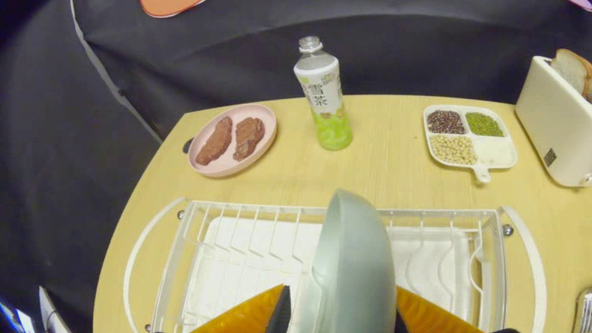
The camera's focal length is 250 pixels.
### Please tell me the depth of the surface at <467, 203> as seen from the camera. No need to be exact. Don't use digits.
twenty-nine centimetres

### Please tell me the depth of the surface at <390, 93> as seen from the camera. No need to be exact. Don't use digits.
fifty-five centimetres

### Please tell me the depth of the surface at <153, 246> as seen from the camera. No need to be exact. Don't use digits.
forty centimetres

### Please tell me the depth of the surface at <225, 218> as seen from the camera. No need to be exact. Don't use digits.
thirty-eight centimetres

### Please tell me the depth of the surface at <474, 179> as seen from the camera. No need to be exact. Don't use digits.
thirty-two centimetres

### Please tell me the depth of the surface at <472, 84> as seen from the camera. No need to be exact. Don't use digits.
forty-five centimetres

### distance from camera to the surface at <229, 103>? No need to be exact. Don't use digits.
seventy centimetres

